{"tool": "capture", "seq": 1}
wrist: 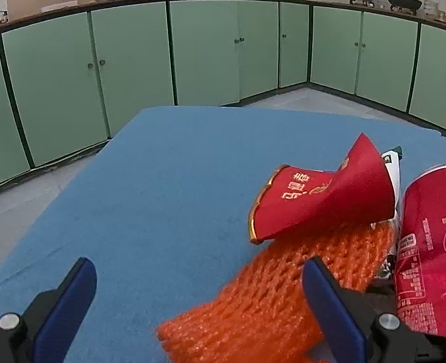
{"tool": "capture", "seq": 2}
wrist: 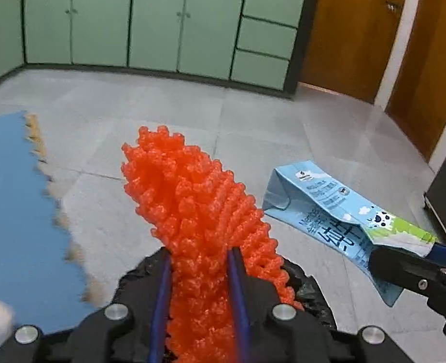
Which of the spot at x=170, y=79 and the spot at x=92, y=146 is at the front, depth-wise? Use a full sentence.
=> Between the spot at x=170, y=79 and the spot at x=92, y=146, the one closer to the camera is the spot at x=92, y=146.
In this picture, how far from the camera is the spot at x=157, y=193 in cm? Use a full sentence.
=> The distance from the camera to the spot at x=157, y=193 is 11.4cm.
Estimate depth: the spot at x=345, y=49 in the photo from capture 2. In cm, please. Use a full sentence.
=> The spot at x=345, y=49 in the photo from capture 2 lies at roughly 229.7cm from the camera.
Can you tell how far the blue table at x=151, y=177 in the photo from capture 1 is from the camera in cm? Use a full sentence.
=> The depth at the blue table at x=151, y=177 in the photo from capture 1 is 33.2cm.
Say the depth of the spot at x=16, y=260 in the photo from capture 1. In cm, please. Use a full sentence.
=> The depth of the spot at x=16, y=260 in the photo from capture 1 is 22.4cm.
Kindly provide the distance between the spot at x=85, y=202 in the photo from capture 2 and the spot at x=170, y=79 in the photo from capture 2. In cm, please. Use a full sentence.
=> As the crow flies, the spot at x=85, y=202 in the photo from capture 2 to the spot at x=170, y=79 in the photo from capture 2 is 134.9cm.
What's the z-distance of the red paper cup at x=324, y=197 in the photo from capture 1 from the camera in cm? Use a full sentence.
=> The range from the camera to the red paper cup at x=324, y=197 in the photo from capture 1 is 15.1cm.
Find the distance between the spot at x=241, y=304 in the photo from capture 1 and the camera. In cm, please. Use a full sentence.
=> Seen from the camera, the spot at x=241, y=304 in the photo from capture 1 lies at a depth of 14.0cm.
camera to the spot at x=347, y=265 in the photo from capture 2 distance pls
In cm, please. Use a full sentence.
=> Looking through the camera, the spot at x=347, y=265 in the photo from capture 2 is about 91.1cm away.
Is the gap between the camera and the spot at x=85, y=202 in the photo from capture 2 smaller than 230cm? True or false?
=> true
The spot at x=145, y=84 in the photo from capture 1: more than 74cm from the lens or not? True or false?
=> true
